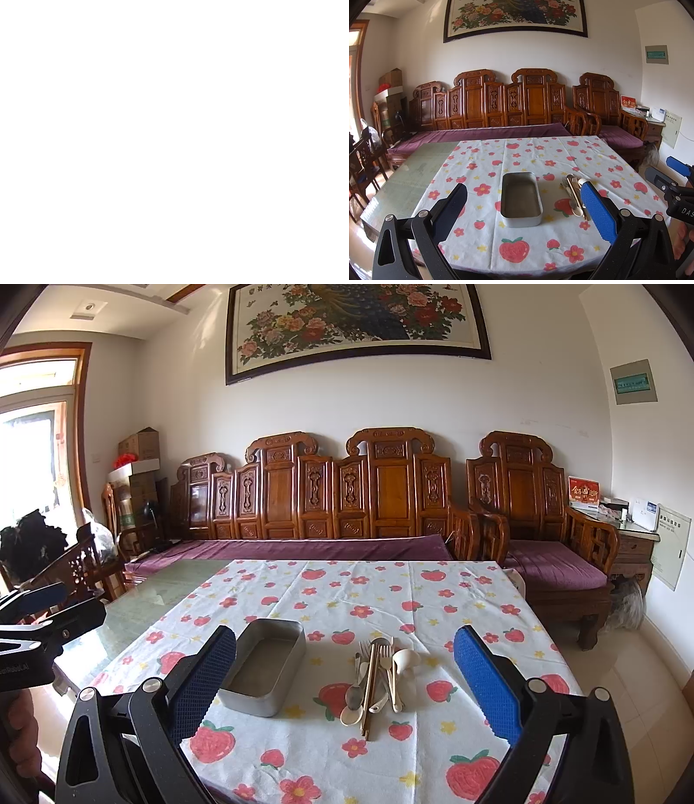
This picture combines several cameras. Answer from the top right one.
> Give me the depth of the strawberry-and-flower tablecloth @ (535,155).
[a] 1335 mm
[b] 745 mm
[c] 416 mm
b
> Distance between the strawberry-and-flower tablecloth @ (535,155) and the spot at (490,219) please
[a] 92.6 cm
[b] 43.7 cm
b
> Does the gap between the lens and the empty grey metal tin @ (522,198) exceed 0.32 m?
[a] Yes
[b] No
a
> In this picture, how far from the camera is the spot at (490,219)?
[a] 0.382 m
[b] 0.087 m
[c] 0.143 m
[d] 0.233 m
a
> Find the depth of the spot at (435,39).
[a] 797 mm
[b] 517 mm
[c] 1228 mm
c
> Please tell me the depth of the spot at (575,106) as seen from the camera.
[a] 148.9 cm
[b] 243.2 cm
a
